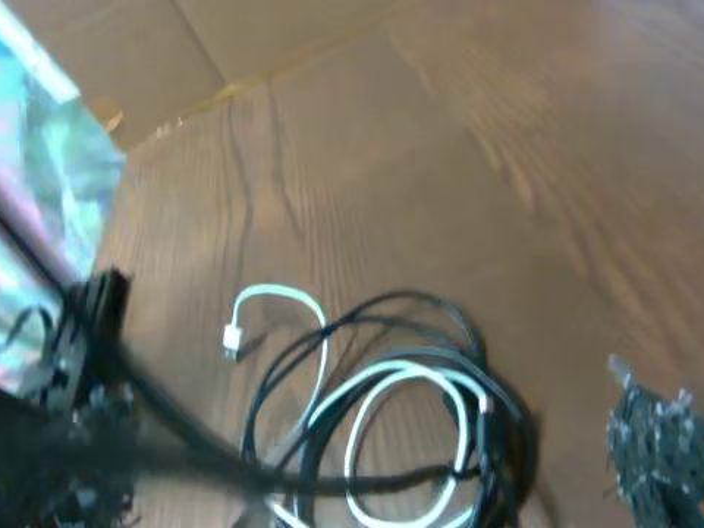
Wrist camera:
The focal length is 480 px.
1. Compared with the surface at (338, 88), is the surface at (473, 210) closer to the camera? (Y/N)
Y.
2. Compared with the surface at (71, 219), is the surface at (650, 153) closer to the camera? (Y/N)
Y.
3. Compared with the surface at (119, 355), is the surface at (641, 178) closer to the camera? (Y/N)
Y.
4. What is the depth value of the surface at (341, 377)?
~32.7 centimeters.
